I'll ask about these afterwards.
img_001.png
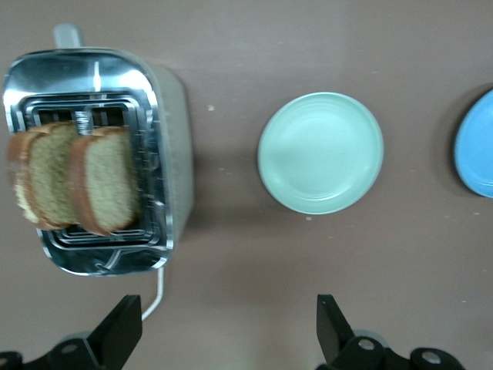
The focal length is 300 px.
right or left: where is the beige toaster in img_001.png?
left
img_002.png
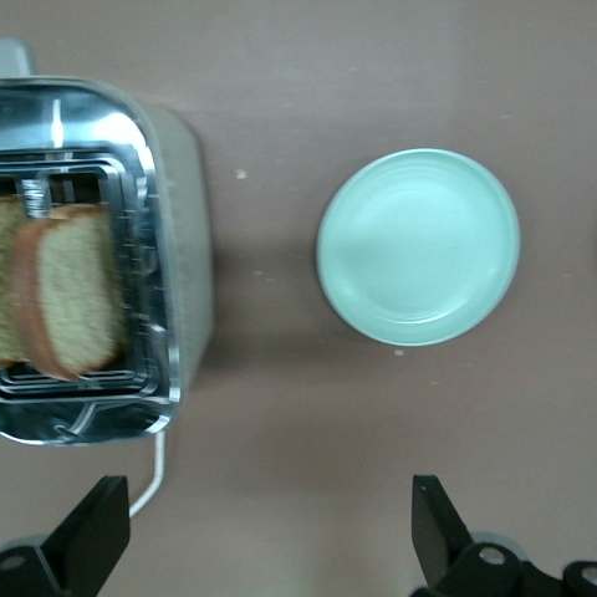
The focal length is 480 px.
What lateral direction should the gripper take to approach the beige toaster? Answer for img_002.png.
left
